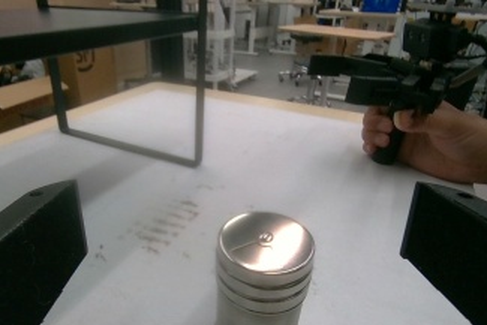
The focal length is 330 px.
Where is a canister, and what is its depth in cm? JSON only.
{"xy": [265, 289], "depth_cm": 12.3}
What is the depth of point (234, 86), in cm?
301.0
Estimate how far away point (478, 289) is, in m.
0.069
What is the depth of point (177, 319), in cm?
19.1
